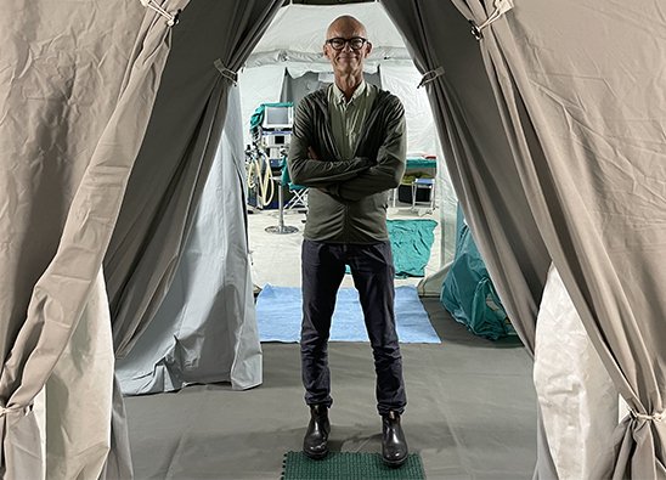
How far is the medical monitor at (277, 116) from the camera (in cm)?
569.1
